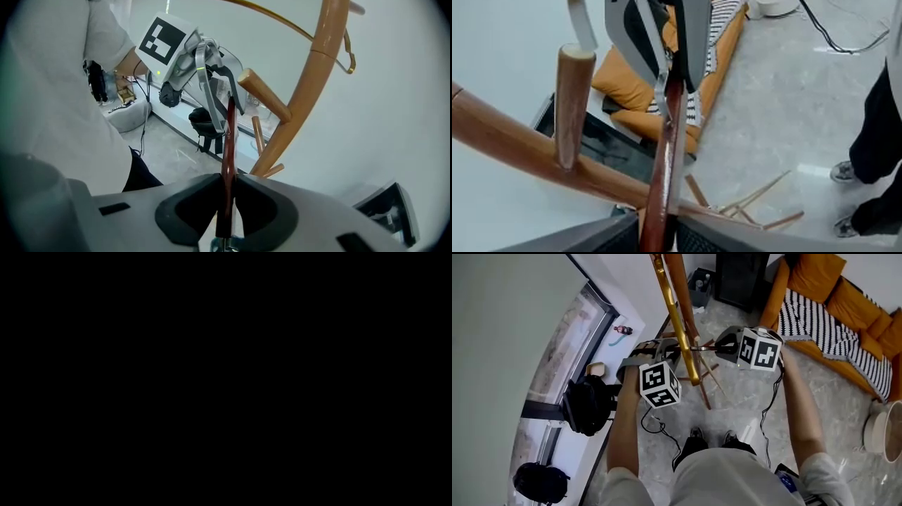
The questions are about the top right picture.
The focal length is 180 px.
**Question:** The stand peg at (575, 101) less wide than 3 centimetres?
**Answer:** yep

